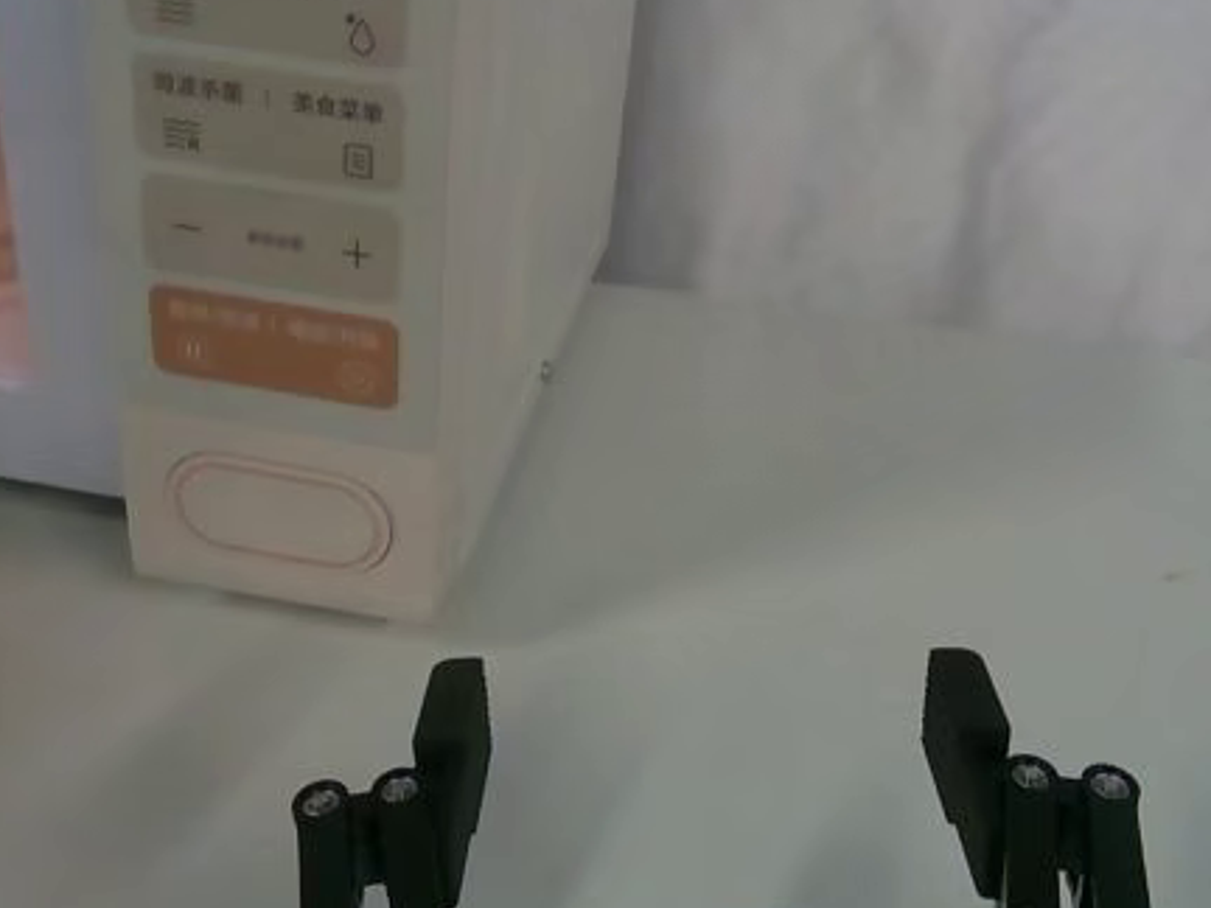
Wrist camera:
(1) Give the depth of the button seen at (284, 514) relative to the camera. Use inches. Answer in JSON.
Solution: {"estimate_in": 10.7}
